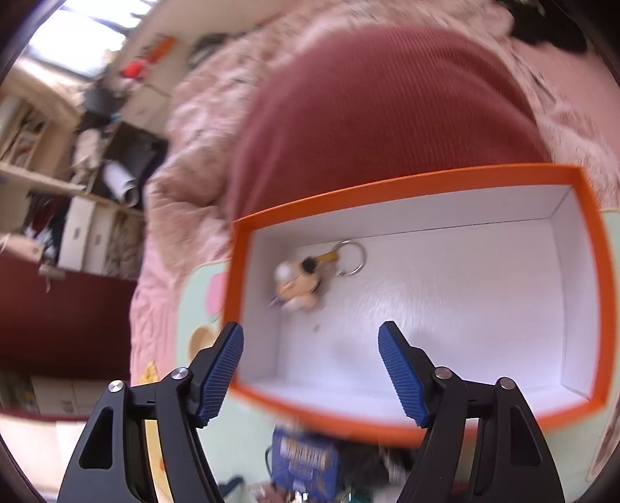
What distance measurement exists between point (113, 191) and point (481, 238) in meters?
1.81

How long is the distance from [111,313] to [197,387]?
4.910 feet

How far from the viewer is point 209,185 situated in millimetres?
434

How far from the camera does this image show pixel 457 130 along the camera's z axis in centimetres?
10.8

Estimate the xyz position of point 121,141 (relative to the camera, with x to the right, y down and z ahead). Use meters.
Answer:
(-1.311, -0.843, 1.107)

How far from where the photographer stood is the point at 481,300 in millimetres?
128

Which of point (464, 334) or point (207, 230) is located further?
point (207, 230)

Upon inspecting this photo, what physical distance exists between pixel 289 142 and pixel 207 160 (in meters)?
0.32

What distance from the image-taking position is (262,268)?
0.627 ft

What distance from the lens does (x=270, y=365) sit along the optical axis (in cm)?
18.6

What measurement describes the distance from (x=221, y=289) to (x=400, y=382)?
230 mm

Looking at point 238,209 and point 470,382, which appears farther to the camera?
point 238,209

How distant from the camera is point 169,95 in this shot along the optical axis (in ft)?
2.59

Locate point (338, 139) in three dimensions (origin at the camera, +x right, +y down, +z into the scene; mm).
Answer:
(19, -80, 140)

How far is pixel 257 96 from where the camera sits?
0.840 ft

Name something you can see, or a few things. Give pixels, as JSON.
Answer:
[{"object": "orange box", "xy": [604, 271]}]

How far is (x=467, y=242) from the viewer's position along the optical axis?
0.14m

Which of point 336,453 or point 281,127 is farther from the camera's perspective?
point 281,127
